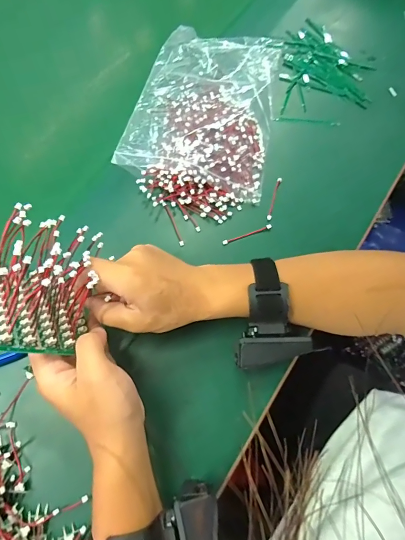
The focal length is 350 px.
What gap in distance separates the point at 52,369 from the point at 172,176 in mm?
237

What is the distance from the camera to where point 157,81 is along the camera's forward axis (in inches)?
18.17

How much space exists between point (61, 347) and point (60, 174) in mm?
900

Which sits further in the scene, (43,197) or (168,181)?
(43,197)

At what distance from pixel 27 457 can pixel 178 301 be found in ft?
0.67

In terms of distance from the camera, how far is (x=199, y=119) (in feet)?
1.40

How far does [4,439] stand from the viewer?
326 mm

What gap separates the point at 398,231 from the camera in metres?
0.78

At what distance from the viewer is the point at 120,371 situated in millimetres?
273

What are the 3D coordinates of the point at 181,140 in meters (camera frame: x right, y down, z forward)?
(-0.025, -0.153, 0.416)

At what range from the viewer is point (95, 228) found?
3.678 ft

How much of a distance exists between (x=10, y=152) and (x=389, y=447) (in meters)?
1.08

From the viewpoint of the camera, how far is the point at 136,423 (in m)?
0.28

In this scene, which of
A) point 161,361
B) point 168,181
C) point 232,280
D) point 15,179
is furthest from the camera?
point 15,179

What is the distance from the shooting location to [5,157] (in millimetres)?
954

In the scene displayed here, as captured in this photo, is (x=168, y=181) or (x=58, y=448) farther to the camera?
(x=168, y=181)

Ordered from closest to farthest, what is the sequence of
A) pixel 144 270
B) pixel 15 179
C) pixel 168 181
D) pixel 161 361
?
pixel 144 270, pixel 161 361, pixel 168 181, pixel 15 179

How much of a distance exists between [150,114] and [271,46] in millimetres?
197

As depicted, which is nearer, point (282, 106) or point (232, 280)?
point (232, 280)

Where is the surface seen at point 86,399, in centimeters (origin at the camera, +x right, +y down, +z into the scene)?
(-8.6, 9.6, 26.1)

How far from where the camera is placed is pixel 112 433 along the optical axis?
0.859 feet

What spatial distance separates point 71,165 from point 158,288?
3.108 ft

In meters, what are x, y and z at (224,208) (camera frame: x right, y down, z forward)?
(0.025, -0.069, 0.398)
